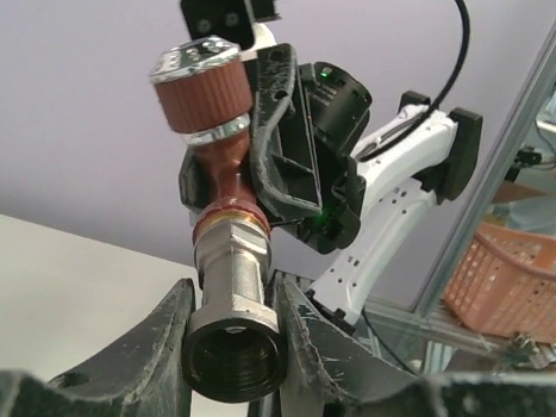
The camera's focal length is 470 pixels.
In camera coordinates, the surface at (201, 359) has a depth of 0.119 m.
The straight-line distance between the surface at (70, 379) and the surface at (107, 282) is 0.723 m.
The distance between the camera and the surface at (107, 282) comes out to 0.743 m.
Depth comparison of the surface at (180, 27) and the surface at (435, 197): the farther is the surface at (180, 27).
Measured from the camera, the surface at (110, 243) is 0.906 m away.
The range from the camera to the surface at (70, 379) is 0.071 m.
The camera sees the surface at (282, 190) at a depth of 0.225 m.
